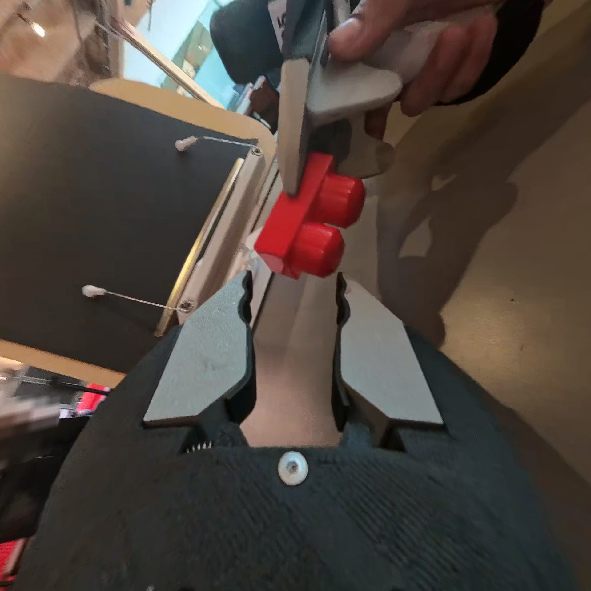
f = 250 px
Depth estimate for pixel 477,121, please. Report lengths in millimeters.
Around 173 millimeters.
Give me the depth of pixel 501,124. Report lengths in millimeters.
Around 157 millimeters.
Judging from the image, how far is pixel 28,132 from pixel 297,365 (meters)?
Around 0.387 meters.
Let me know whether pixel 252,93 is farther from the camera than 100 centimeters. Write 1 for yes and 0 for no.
1
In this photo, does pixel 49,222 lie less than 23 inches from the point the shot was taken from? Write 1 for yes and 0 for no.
1
